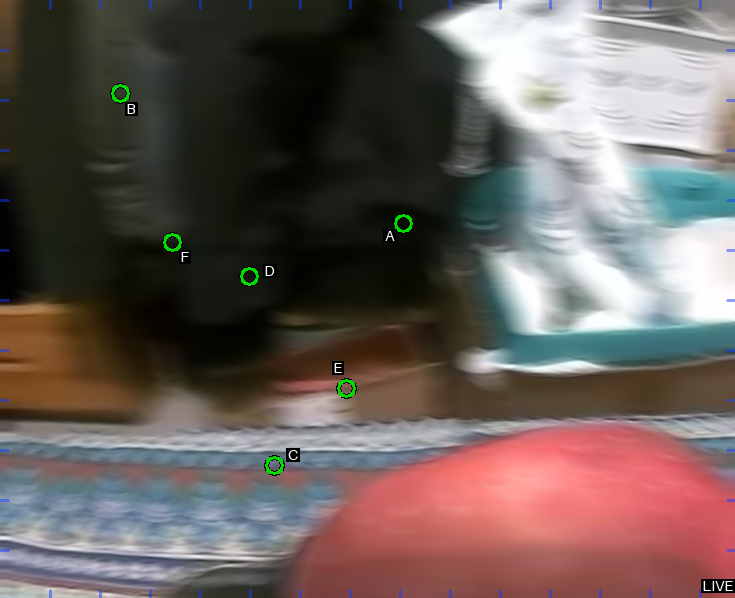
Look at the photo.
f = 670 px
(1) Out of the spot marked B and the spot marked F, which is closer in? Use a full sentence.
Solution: Between the spot marked F and the spot marked B, the nearer to the camera turns out to be the spot marked B.
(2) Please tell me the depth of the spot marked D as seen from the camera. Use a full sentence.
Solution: In this image, the depth of the spot marked D is roughly 24.3 inches.
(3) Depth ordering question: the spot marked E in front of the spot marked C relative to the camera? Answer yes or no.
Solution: No.
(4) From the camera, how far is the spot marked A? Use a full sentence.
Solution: In this image, the depth of the spot marked A is roughly 26.9 inches.
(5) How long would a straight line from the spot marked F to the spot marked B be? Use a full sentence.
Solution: The 3D distance between the spot marked F and the spot marked B comes to 6.4 inches.
